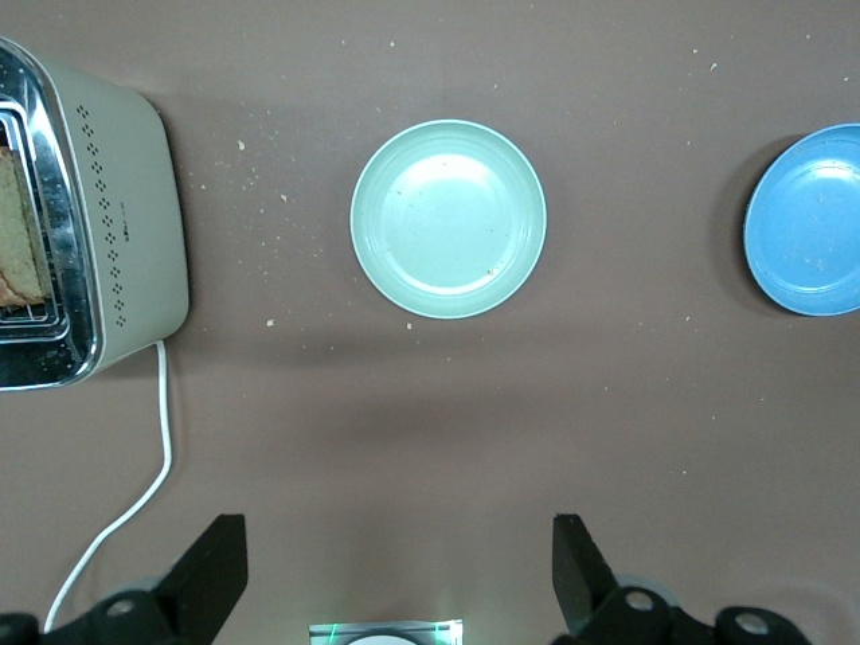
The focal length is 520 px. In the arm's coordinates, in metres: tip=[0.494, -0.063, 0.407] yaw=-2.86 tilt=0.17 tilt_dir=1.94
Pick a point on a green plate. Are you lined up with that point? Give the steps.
Green plate: at (449, 207)
Where the gripper would land: (418, 290)
Offset right in the image: about 0.034 m
Offset up in the image: about 0.085 m
Image right, in the arm's axes = (cos(yaw), sin(yaw)) = (cos(-2.86), sin(-2.86)) = (-0.961, -0.278)
Image up, in the arm's axes = (-sin(yaw), cos(yaw)) = (0.278, -0.961)
Move = offset right * image right + offset up * image up = 0.034 * (-0.961, -0.278) + 0.085 * (0.278, -0.961) = (-0.009, -0.091) m
New position = tip + move = (0.494, -0.063) + (-0.009, -0.091) = (0.485, -0.154) m
Length of the move = sqrt((-0.009)^2 + (-0.091)^2) = 0.091 m
Lined up (within 0.02 m)? 0.091 >= 0.02, so no
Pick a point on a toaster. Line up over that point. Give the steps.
Toaster: at (85, 140)
Where the gripper would land: (418, 290)
Offset right in the image: about -0.239 m
Offset up in the image: about 0.144 m
Image right, in the arm's axes = (cos(yaw), sin(yaw)) = (cos(-2.86), sin(-2.86)) = (-0.961, -0.278)
Image up, in the arm's axes = (-sin(yaw), cos(yaw)) = (0.278, -0.961)
Move = offset right * image right + offset up * image up = -0.239 * (-0.961, -0.278) + 0.144 * (0.278, -0.961) = (0.270, -0.072) m
New position = tip + move = (0.494, -0.063) + (0.270, -0.072) = (0.764, -0.135) m
Length of the move = sqrt(0.270^2 + (-0.072)^2) = 0.279 m
Lined up already (within 0.02 m)? 0.279 >= 0.02, so no
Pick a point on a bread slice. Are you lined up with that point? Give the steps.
Bread slice: at (22, 288)
Where the gripper would land: (418, 290)
Offset right in the image: about -0.274 m
Offset up in the image: about 0.044 m
Image right, in the arm's axes = (cos(yaw), sin(yaw)) = (cos(-2.86), sin(-2.86)) = (-0.961, -0.278)
Image up, in the arm's axes = (-sin(yaw), cos(yaw)) = (0.278, -0.961)
Move = offset right * image right + offset up * image up = -0.274 * (-0.961, -0.278) + 0.044 * (0.278, -0.961) = (0.276, 0.034) m
New position = tip + move = (0.494, -0.063) + (0.276, 0.034) = (0.770, -0.029) m
Length of the move = sqrt(0.276^2 + 0.034^2) = 0.278 m
Lined up (within 0.02 m)? 0.278 >= 0.02, so no
